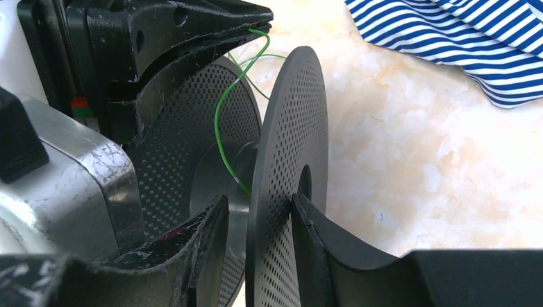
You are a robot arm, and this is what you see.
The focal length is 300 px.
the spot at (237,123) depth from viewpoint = 22.3 cm.
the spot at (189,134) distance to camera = 18.6 cm.
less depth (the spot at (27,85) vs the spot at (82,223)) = The spot at (82,223).
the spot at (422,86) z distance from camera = 29.2 cm.
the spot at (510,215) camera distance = 25.1 cm.
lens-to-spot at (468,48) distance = 25.8 cm.
